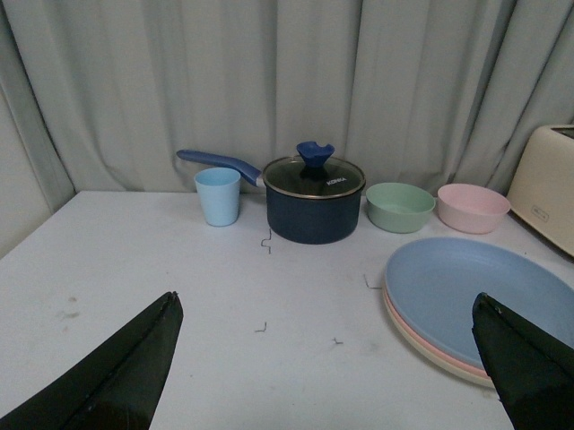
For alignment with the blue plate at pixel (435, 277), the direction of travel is right.
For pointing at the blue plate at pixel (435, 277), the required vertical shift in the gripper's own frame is down.
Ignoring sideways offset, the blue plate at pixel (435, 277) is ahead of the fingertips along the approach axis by 30.8 centimetres.
